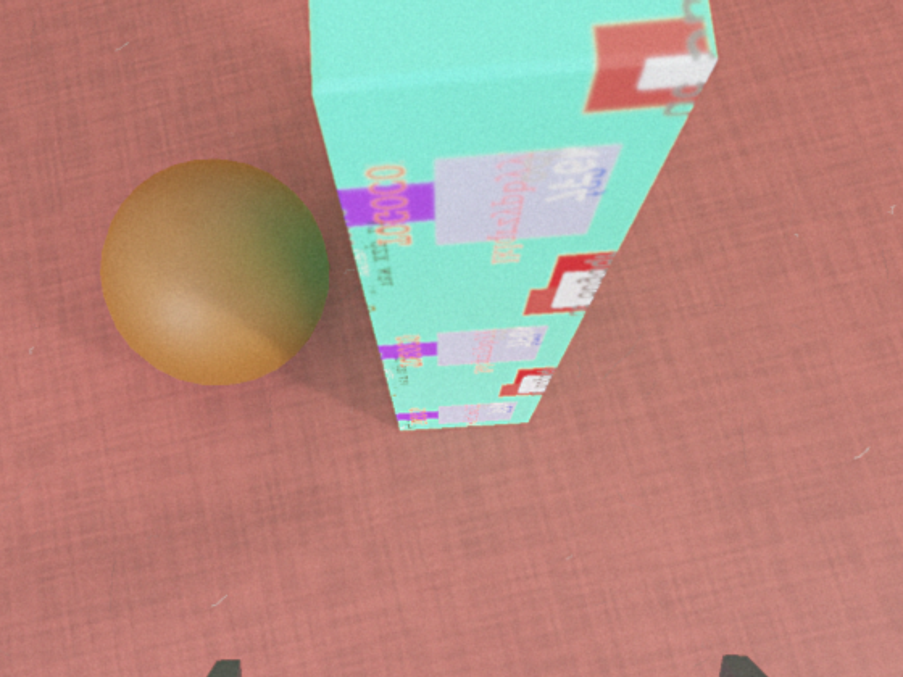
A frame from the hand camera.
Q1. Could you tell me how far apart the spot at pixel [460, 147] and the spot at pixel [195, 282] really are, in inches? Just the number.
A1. 4.6

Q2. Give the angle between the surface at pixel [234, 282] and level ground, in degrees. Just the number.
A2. 35

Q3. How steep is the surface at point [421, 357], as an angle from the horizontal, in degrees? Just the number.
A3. 90

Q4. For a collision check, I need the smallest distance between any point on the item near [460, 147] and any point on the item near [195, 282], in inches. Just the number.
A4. 0.6

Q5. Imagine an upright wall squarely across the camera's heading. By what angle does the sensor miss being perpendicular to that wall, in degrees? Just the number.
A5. 16

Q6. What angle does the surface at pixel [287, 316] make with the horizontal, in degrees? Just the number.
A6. 66

